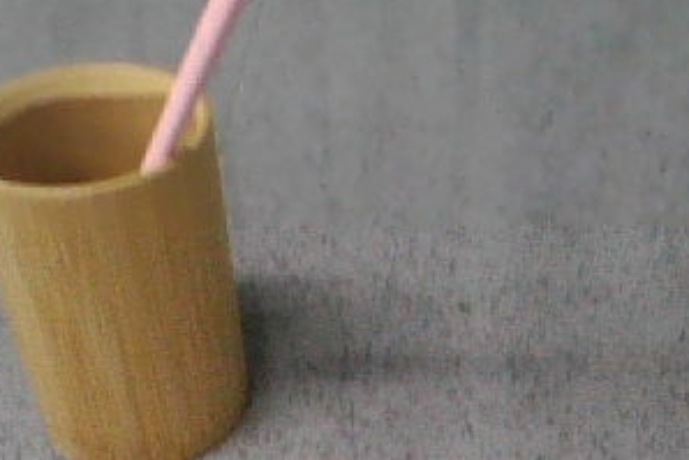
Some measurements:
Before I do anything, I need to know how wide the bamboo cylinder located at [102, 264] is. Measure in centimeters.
7.8 cm
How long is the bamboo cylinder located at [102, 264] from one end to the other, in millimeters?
145 mm
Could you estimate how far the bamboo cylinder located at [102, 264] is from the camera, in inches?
13.9 in
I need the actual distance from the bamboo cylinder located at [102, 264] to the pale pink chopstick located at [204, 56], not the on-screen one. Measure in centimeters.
7.9 cm
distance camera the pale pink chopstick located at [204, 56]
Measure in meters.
0.309 m
